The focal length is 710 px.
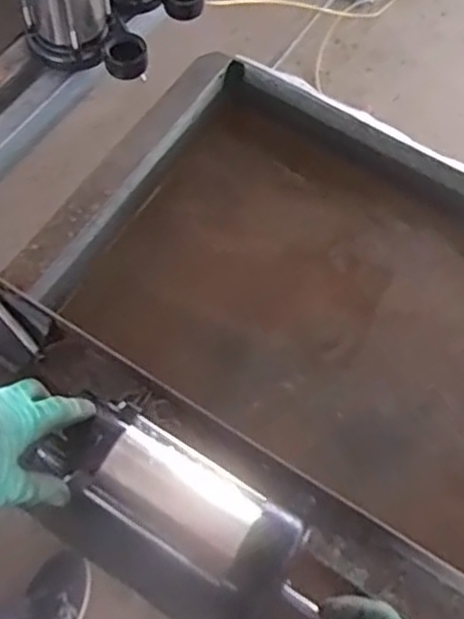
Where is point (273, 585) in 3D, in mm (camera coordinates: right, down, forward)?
(33, 202, 580)

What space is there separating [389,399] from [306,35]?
1.342m

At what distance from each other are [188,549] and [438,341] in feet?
1.650

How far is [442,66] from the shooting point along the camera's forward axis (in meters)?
2.059

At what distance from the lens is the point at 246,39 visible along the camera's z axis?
1.952 meters

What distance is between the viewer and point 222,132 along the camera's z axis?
3.374 feet

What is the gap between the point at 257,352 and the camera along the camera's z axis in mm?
998

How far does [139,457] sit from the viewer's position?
63.9cm

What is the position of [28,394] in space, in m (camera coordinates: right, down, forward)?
(-0.167, 0.065, 0.609)

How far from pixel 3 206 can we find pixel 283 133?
3.162 feet

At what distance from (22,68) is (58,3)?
14.0cm

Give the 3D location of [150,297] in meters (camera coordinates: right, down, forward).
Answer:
(-0.114, -0.023, 1.016)

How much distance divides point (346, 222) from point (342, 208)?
21 mm

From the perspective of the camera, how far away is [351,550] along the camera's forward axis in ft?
2.306

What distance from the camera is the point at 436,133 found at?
1979mm

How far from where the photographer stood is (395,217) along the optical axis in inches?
39.74

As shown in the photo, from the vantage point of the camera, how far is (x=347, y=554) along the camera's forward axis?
70.0 centimetres

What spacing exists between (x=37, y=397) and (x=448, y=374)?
1.847 feet
